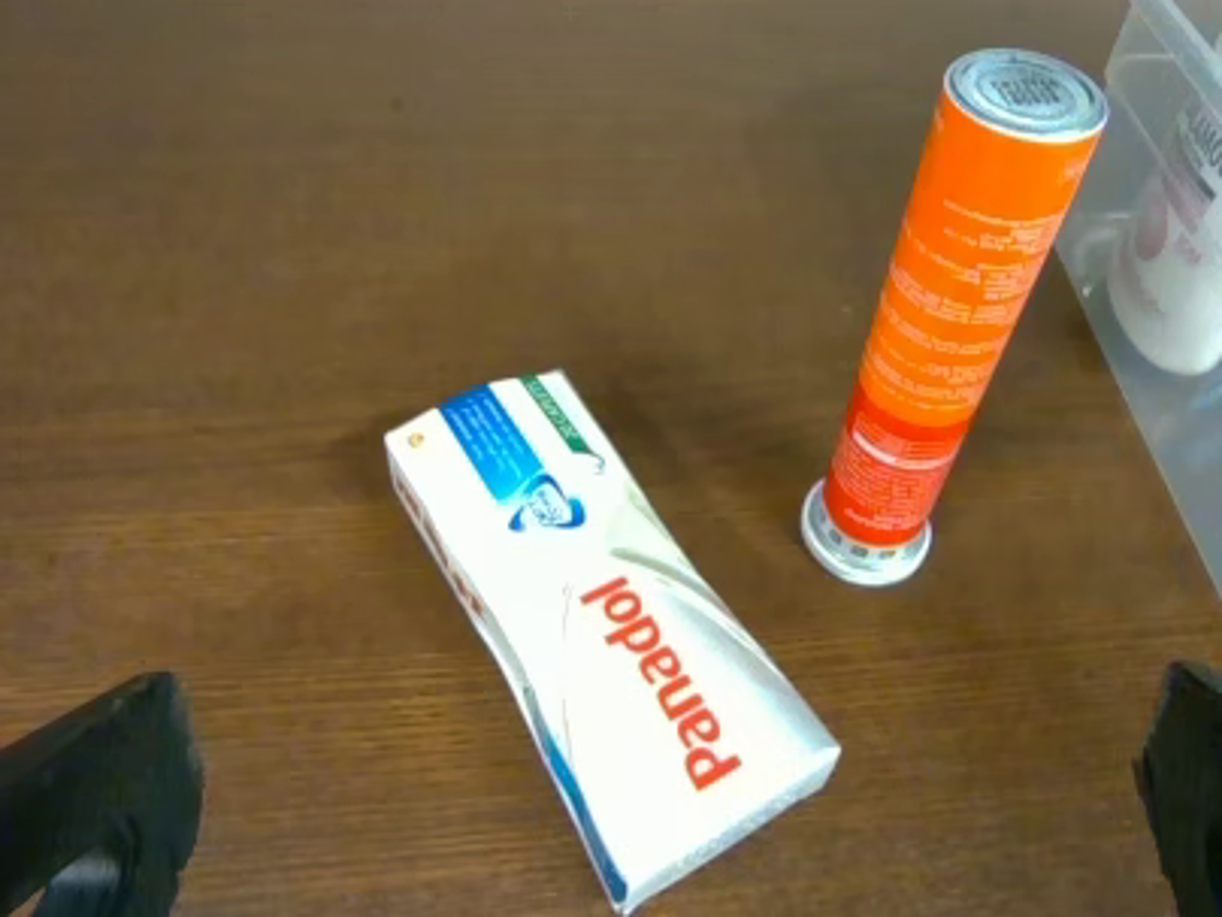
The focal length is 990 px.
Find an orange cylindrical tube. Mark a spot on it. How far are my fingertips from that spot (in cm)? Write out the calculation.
Where the fingertips would meet: at (669, 722), depth: about 9.5 cm
Orange cylindrical tube: at (1023, 110), depth: about 16.0 cm
Forward = object depth - fingertip depth = 16.0 - 9.5 = 6.5 cm
Right of the fingertips: about 5.7 cm
Down from the fingertips: about -7.7 cm
Straight-line distance = sqrt(forward^2 + right^2 + down^2) = sqrt(6.5^2 + 5.7^2 + (-7.7)^2) = 11.6 cm
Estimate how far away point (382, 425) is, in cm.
28.1
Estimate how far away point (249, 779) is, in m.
0.213
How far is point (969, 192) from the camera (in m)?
0.167
